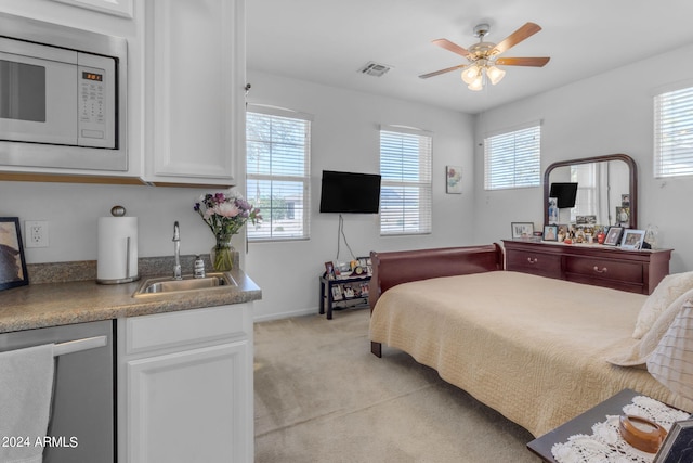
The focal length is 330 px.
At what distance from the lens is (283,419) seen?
2.06 metres

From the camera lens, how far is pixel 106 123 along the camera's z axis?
1399mm

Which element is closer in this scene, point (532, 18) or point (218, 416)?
point (218, 416)

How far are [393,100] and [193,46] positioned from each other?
138 inches

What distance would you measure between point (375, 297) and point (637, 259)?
2542mm

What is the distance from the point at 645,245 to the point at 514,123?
7.54ft

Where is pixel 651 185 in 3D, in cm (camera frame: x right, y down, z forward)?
(317, -47, 347)

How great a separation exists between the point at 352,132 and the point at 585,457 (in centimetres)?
408

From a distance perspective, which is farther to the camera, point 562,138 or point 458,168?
point 458,168

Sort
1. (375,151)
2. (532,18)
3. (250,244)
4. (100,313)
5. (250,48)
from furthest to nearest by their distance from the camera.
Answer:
(375,151)
(250,244)
(250,48)
(532,18)
(100,313)

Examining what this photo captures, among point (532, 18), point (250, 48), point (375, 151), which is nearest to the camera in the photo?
point (532, 18)

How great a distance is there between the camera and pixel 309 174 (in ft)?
13.7

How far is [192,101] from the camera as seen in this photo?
1.65 m

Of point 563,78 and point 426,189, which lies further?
point 426,189

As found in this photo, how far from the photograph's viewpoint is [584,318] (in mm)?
1990

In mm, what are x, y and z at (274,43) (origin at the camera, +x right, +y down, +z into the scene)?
(-687, -1788, 3193)

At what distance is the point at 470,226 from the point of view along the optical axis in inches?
216

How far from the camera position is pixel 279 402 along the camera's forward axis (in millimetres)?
2244

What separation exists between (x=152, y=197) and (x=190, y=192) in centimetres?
19

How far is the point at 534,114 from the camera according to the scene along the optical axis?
452 centimetres

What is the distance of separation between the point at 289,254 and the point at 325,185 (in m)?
0.95

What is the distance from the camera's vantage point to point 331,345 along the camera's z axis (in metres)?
3.22

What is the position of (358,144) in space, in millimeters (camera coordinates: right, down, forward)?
(166, -1155, 4461)
